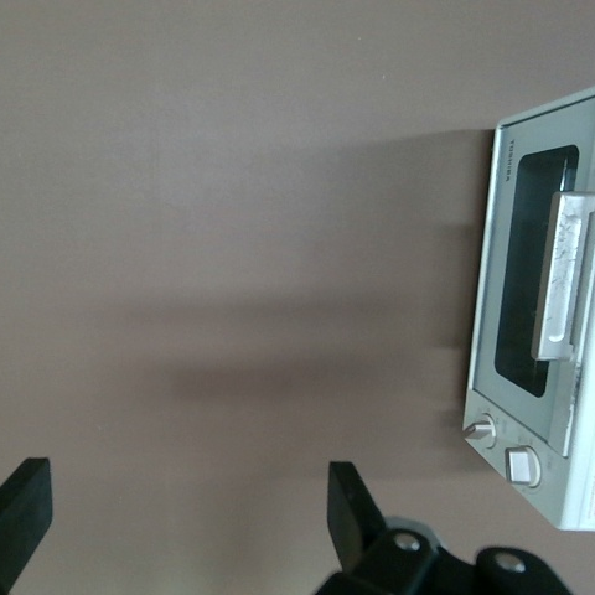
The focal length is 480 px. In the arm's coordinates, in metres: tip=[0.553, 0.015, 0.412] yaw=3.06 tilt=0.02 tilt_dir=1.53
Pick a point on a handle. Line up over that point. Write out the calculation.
Handle: at (572, 207)
Where the gripper would land: (221, 289)
Gap right in the picture ≈ 0.274 m
Gap up in the picture ≈ 0.084 m
Picture right, in the arm's axes = (cos(yaw), sin(yaw)) = (cos(3.06), sin(3.06)) = (-0.997, 0.082)
Picture up, in the arm's axes = (-sin(yaw), cos(yaw)) = (-0.082, -0.997)
Move = gap right × picture right + gap up × picture up = 0.274 × (-0.997, 0.082) + 0.084 × (-0.082, -0.997) = (-0.280, -0.061) m
Goal = tip + move = (0.553, 0.015) + (-0.280, -0.061) = (0.273, -0.046) m
Length of the move = √((-0.280)² + (-0.061)²) = 0.287 m
Lined up before the move (within 0.02 m)? 0.287 ≥ 0.02, so no
